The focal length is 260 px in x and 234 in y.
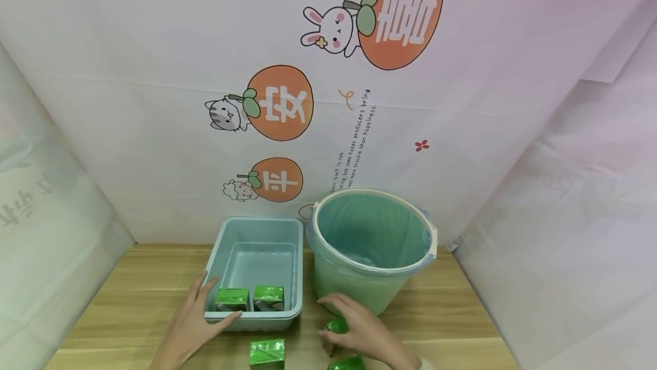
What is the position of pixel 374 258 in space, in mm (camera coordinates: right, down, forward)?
(135, 240, 777)

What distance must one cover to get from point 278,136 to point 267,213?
0.273m

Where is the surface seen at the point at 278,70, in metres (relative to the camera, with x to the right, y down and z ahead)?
(-0.085, -0.216, 0.438)

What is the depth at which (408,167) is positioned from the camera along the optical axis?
2.075 feet

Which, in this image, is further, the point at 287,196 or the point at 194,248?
the point at 194,248

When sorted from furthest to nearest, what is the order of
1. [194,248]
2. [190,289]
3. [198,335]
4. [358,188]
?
[194,248] > [358,188] > [190,289] > [198,335]

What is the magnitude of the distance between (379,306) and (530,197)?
1.517ft

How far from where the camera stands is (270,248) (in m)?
0.840

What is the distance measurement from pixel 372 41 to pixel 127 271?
0.835 metres

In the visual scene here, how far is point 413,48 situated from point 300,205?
0.466 metres

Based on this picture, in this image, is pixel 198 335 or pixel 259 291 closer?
pixel 198 335

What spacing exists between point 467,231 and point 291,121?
69.2cm

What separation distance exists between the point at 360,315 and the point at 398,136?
1.293ft

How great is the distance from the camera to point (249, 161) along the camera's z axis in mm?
579

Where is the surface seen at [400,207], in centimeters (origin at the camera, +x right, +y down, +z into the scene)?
(17.9, 6.2, 65.8)

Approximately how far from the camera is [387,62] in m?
0.446

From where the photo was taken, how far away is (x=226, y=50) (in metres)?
0.414

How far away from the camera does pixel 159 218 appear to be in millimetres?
702

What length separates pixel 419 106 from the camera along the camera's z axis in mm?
521

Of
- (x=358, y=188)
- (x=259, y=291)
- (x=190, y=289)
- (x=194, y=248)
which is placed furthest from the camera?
(x=194, y=248)

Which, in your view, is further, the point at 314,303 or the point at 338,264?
the point at 314,303

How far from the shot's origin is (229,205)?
26.87 inches

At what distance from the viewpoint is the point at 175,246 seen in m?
0.778
